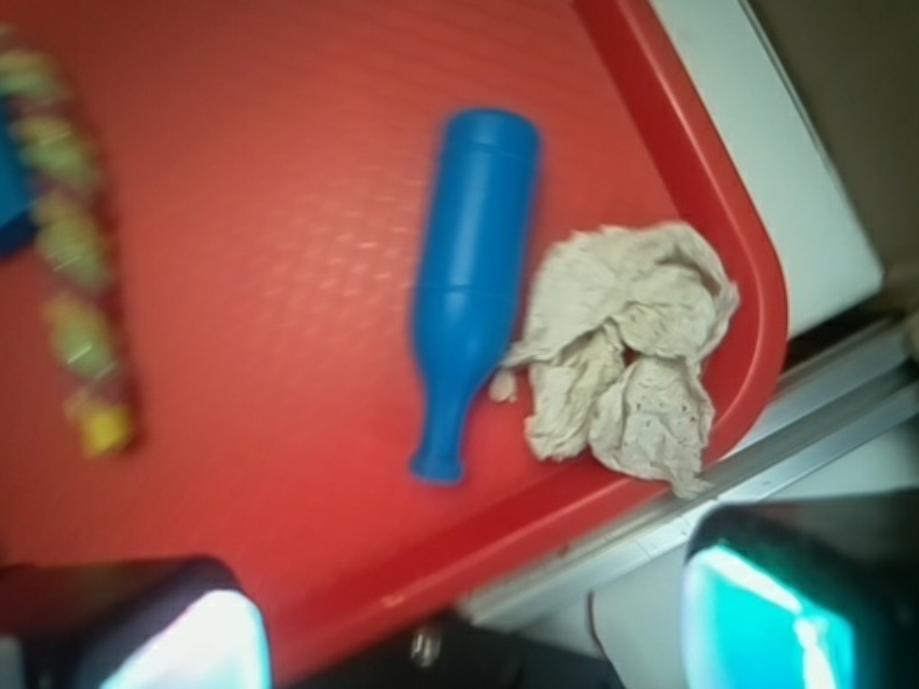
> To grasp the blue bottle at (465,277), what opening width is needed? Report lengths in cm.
3.1 centimetres.
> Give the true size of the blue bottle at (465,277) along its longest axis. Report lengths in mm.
109 millimetres.
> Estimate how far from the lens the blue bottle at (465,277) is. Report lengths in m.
0.164 metres.
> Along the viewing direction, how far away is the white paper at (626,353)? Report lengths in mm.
172 millimetres.
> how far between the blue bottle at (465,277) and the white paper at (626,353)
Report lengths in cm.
5.3 centimetres.
